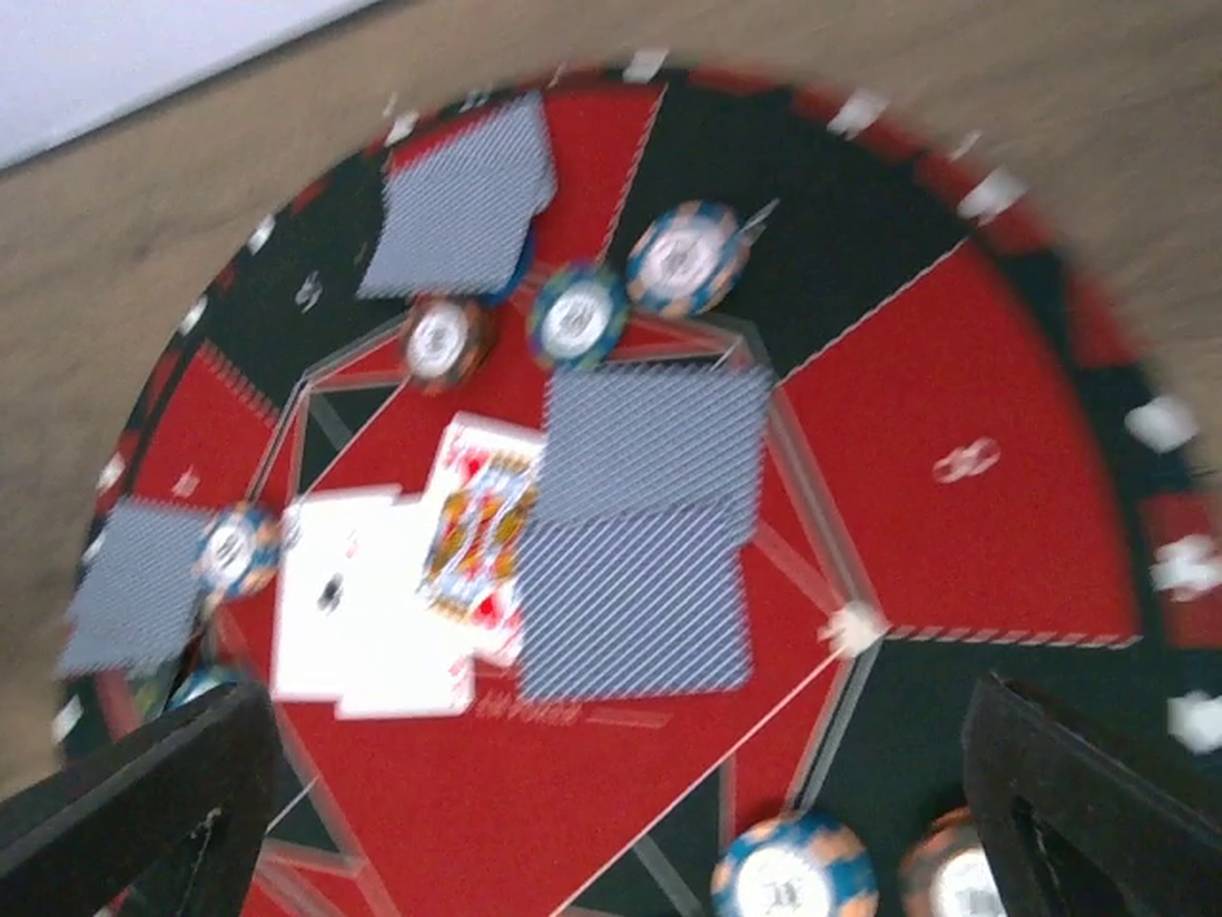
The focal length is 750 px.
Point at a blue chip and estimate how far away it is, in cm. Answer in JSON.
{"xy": [799, 864], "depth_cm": 22.4}
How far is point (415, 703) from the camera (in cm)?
29.5
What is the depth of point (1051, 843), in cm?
8.0
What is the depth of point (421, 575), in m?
0.305
